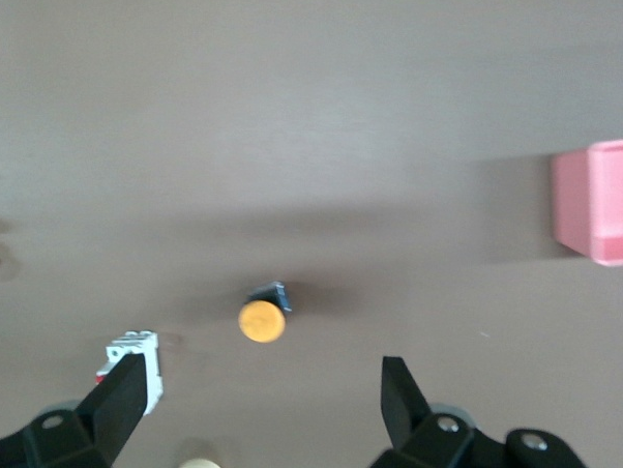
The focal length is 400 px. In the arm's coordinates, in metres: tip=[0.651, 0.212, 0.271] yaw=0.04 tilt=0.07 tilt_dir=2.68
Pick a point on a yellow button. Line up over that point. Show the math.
Yellow button: pixel (261, 317)
Going straight down, the gripper lands at: (297, 255)
Offset right in the picture ≈ -0.030 m
Offset up in the picture ≈ -0.044 m
Picture right, in the arm's axes = (cos(yaw), sin(yaw)) = (cos(0.04), sin(0.04)) = (0.999, 0.040)
Picture up, in the arm's axes = (-sin(yaw), cos(yaw)) = (-0.040, 0.999)
Move = offset right × picture right + offset up × picture up = -0.030 × (0.999, 0.040) + (-0.044) × (-0.040, 0.999) = (-0.028, -0.045) m
New position = tip + move = (0.651, 0.212) + (-0.028, -0.045) = (0.623, 0.167) m
Distance to move = √((-0.028)² + (-0.045)²) = 0.053 m
Lined up to begin with (within 0.02 m)? 0.053 ≥ 0.02, so no
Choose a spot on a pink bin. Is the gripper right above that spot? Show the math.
Pink bin: pixel (587, 175)
Going straight down, the gripper lands at: (297, 255)
Offset right in the picture ≈ 0.265 m
Offset up in the picture ≈ 0.080 m
Picture right, in the arm's axes = (cos(yaw), sin(yaw)) = (cos(0.04), sin(0.04)) = (0.999, 0.040)
Picture up, in the arm's axes = (-sin(yaw), cos(yaw)) = (-0.040, 0.999)
Move = offset right × picture right + offset up × picture up = 0.265 × (0.999, 0.040) + 0.080 × (-0.040, 0.999) = (0.262, 0.091) m
New position = tip + move = (0.651, 0.212) + (0.262, 0.091) = (0.913, 0.303) m
Distance to move = √(0.262² + 0.091²) = 0.277 m
Lined up (within 0.02 m)? 0.277 ≥ 0.02, so no
